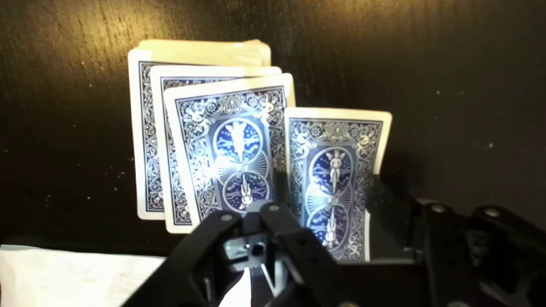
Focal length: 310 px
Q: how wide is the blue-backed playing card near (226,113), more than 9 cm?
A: no
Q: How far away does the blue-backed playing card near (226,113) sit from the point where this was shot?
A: I'd estimate 6.3 in.
